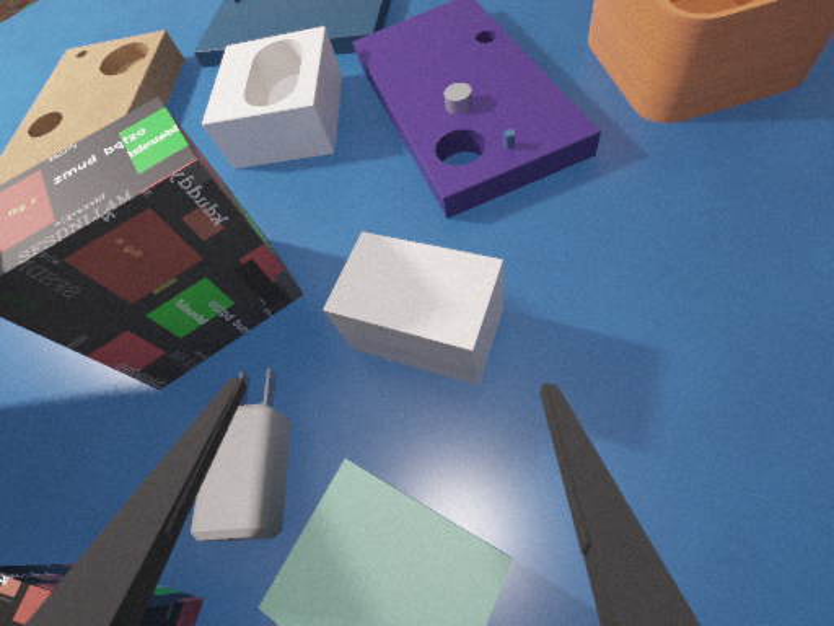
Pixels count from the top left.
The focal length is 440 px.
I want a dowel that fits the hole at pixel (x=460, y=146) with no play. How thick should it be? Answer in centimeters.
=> Approximately 2.7 cm
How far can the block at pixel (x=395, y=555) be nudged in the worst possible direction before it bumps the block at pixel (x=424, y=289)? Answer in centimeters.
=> Approximately 4.8 cm
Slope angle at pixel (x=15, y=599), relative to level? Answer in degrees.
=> Approximately 0°
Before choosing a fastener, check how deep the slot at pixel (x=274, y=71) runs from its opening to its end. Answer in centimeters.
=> Approximately 2.3 cm
